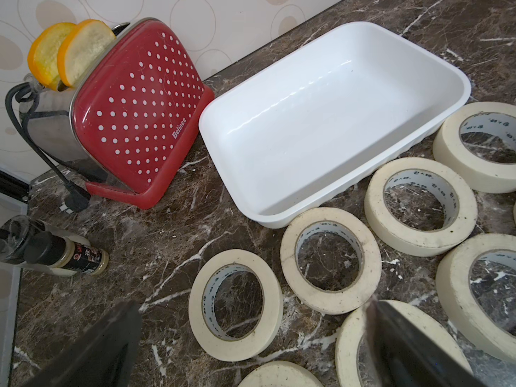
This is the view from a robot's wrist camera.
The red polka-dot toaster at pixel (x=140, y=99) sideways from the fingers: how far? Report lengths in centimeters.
Just about 16.6 centimeters to the left.
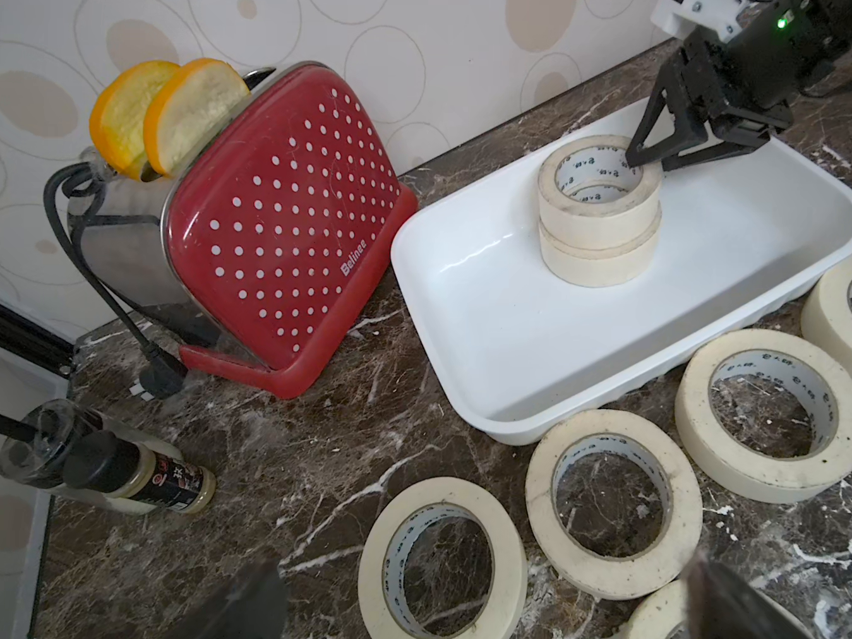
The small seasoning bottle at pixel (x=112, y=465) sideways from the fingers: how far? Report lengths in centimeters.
Just about 27.3 centimeters to the left.
